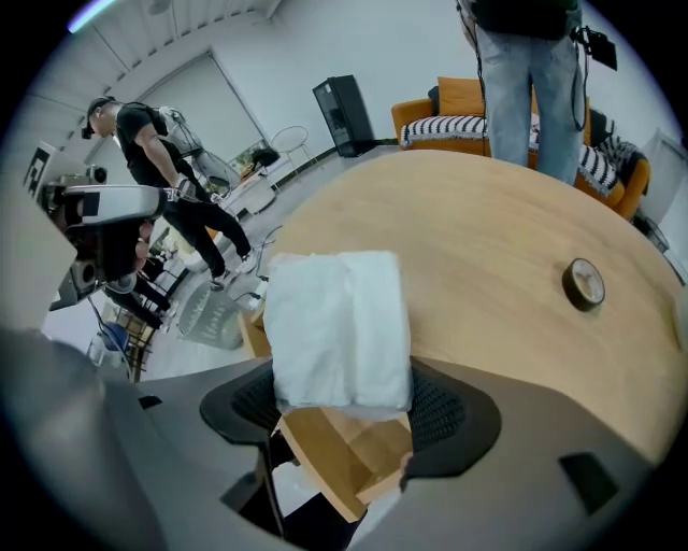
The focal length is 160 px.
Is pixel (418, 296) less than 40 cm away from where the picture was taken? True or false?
True.
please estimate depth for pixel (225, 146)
~164.4 cm.
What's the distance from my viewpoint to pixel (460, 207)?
~19.6 cm.
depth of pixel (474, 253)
~15.3 cm.
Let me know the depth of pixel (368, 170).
~37.1 cm.
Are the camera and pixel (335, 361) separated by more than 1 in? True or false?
True.
